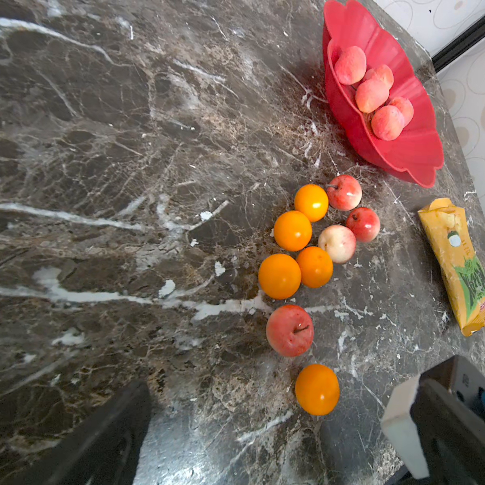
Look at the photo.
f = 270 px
> How far away does the red scalloped fruit bowl seen at 410,157 sit from the point where this was shot (mm)?
414
> Does the orange fruit seen at 315,381 have a width larger than 14 millimeters? (yes/no)
yes
> Who's closer to the camera, the yellow-green snack bag seen at 442,218 or the orange fruit seen at 315,381?
orange fruit
